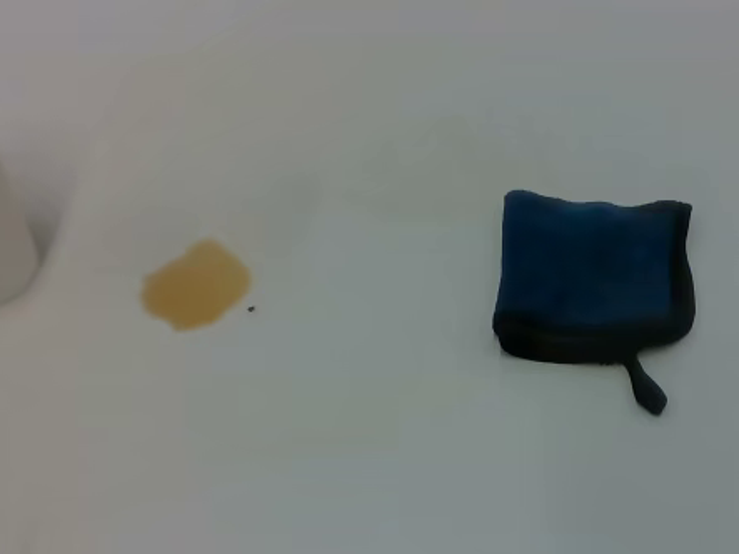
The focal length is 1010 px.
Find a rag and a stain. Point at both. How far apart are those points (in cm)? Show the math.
Rag: pixel (593, 276), depth ≈ 58.2 cm
Stain: pixel (196, 284), depth ≈ 60.5 cm
Offset in the image plane ≈ 23.4 cm
Depth offset = 60.5 − 58.2 = 2.3 cm
Distance = √(offset in the image plane² + depth offset²) = √(23.4² + 2.3²) = 23.5 cm
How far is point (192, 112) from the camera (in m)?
0.691
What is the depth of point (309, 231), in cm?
62.6
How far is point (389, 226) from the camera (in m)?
0.626
